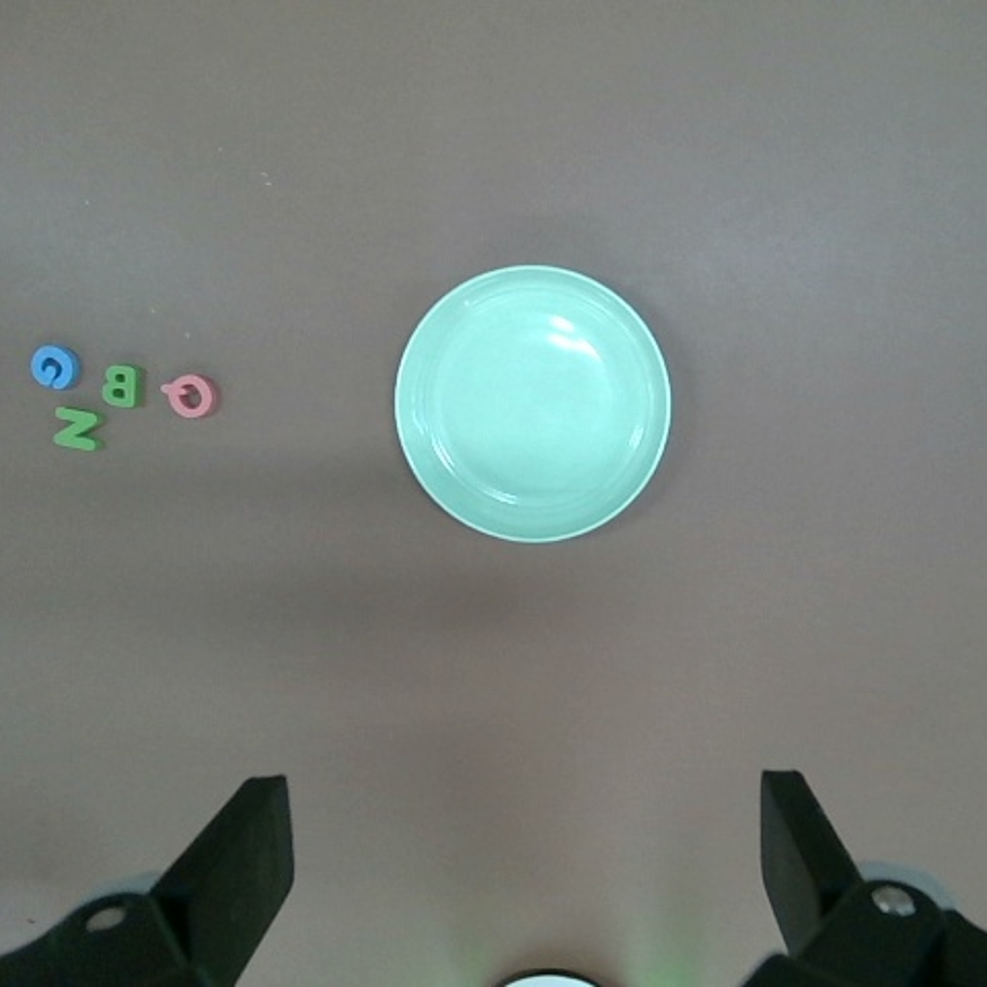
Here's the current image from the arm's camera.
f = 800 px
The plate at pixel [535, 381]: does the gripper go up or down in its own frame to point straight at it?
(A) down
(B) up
(B) up
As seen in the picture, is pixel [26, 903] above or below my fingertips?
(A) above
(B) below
(B) below
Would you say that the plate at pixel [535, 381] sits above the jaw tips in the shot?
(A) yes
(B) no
(A) yes
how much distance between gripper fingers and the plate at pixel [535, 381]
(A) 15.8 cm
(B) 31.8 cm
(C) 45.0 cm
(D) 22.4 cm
(C) 45.0 cm
